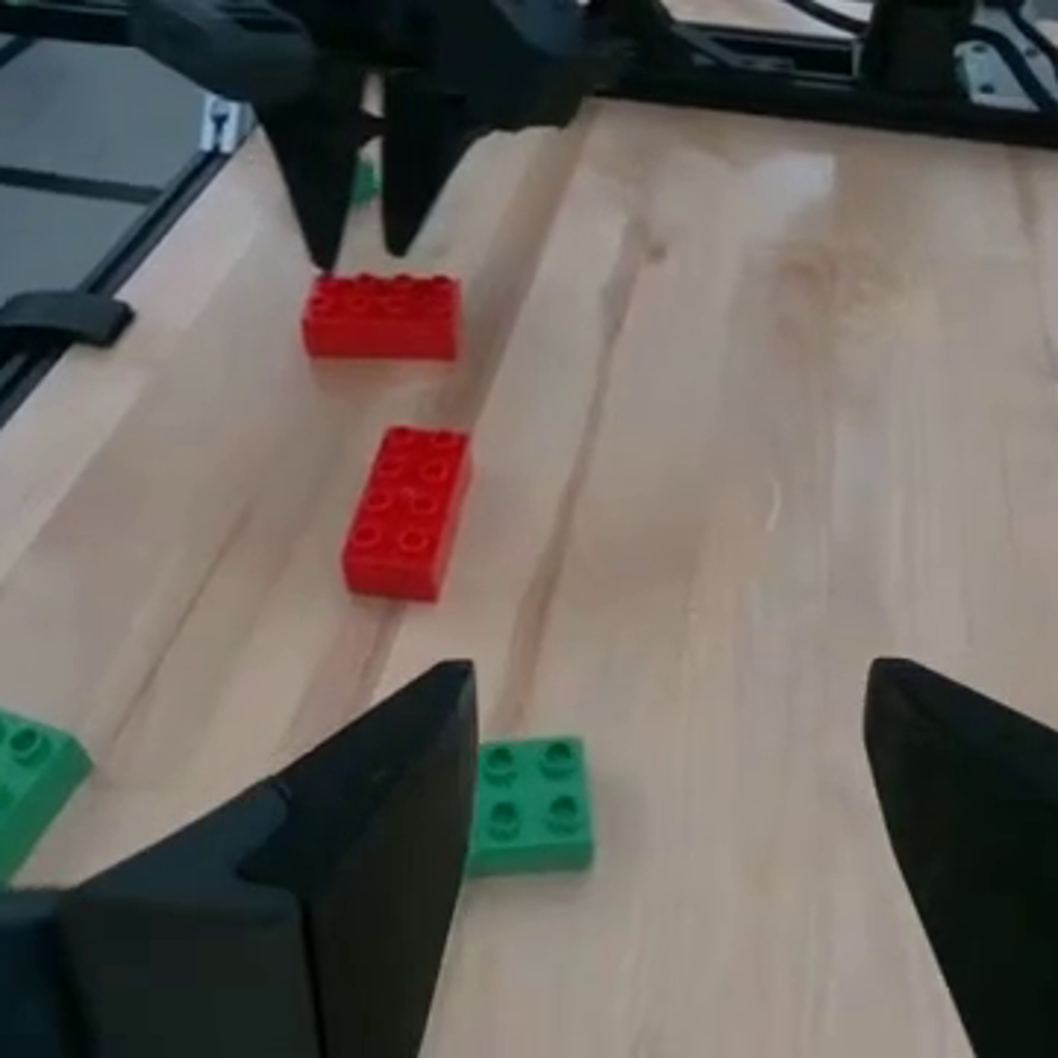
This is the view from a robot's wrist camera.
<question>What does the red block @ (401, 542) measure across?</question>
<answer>Around 3.4 cm.</answer>
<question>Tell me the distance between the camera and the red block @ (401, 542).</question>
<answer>Around 31.0 cm.</answer>
